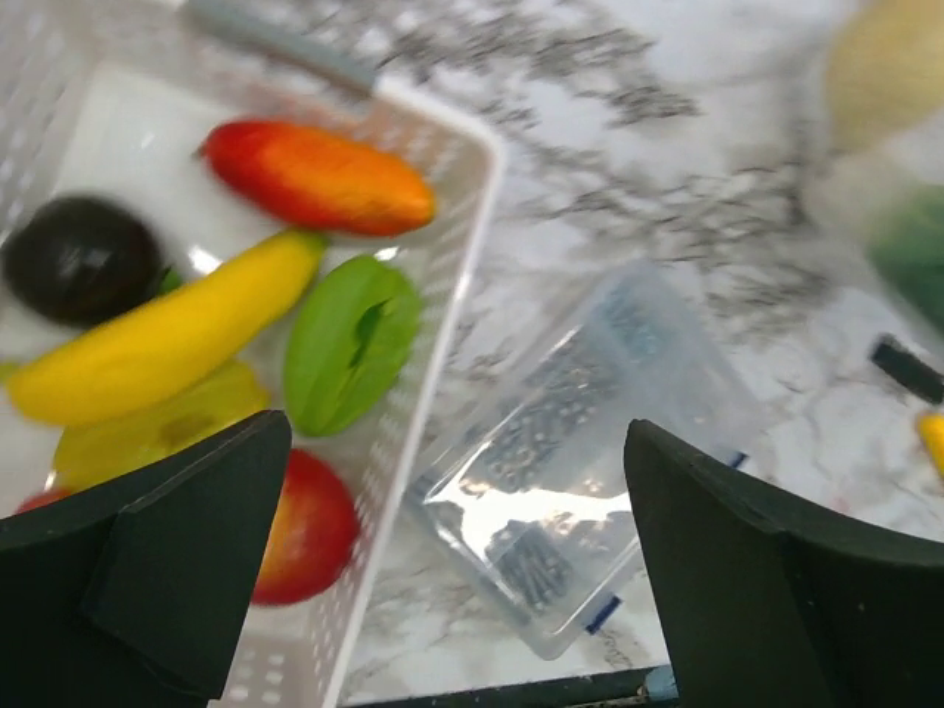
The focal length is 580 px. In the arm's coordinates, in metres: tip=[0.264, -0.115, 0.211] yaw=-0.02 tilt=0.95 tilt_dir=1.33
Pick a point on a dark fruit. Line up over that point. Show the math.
Dark fruit: pixel (83, 264)
Going straight down, the gripper lands at: (374, 409)
Gap right in the picture ~ -0.125 m
Gap up in the picture ~ 0.062 m
Picture right, in the arm's axes = (cos(yaw), sin(yaw)) = (cos(-0.02), sin(-0.02)) = (1.000, -0.020)
Picture up, in the arm's axes = (-sin(yaw), cos(yaw)) = (0.020, 1.000)
Move = gap right * picture right + gap up * picture up = -0.125 * (1.000, -0.020) + 0.062 * (0.020, 1.000) = (-0.124, 0.065) m
New position = tip + move = (0.264, -0.115) + (-0.124, 0.065) = (0.140, -0.050) m
Distance to move = sqrt((-0.124)**2 + 0.065**2) = 0.140 m
Already lined up (within 0.02 m)? 0.140 >= 0.02, so no
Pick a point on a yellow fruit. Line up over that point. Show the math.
Yellow fruit: pixel (152, 353)
Going straight down, the gripper lands at: (374, 409)
Gap right in the picture ~ -0.096 m
Gap up in the picture ~ 0.025 m
Picture right, in the arm's axes = (cos(yaw), sin(yaw)) = (cos(-0.02), sin(-0.02)) = (1.000, -0.020)
Picture up, in the arm's axes = (-sin(yaw), cos(yaw)) = (0.020, 1.000)
Move = gap right * picture right + gap up * picture up = -0.096 * (1.000, -0.020) + 0.025 * (0.020, 1.000) = (-0.096, 0.027) m
New position = tip + move = (0.264, -0.115) + (-0.096, 0.027) = (0.168, -0.088) m
Distance to move = sqrt((-0.096)**2 + 0.027**2) = 0.100 m
Already lined up (within 0.02 m)? 0.100 >= 0.02, so no
